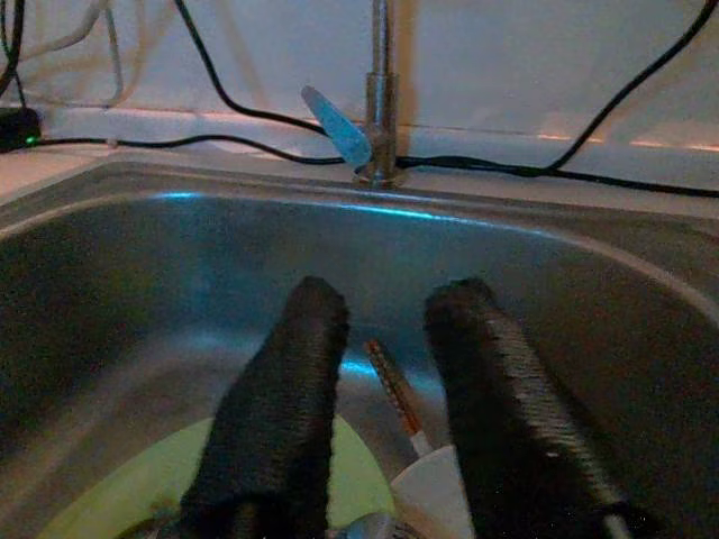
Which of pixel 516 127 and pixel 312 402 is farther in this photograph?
pixel 516 127

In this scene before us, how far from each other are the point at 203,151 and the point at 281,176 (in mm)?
109

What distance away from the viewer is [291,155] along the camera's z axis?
17.05 inches

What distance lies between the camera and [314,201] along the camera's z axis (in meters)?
0.37

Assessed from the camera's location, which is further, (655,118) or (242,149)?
(242,149)

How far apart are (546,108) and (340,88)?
0.18 metres

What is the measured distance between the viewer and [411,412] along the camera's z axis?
0.37 meters

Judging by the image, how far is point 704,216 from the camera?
0.33 m

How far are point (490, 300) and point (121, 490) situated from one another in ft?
1.12

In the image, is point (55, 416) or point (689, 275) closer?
point (689, 275)

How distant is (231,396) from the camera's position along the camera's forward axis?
0.223 feet

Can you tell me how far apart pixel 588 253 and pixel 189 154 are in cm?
37.3

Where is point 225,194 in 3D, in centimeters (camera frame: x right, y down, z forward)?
(-11.2, -6.1, 38.0)

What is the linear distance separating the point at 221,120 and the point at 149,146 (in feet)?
0.29

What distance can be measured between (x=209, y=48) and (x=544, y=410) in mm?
448

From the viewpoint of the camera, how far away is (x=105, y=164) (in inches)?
16.93

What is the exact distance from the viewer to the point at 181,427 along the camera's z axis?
1.232 ft

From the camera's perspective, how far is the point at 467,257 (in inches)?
13.49

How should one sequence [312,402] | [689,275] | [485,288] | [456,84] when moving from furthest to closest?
[456,84], [689,275], [485,288], [312,402]

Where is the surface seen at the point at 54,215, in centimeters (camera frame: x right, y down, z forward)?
(-23.5, -4.1, 34.7)

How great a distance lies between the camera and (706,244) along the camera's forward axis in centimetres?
29.2

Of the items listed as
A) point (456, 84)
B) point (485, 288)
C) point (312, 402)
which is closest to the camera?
point (312, 402)

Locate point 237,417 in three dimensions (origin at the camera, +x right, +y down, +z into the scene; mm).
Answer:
(-17, 21, 64)
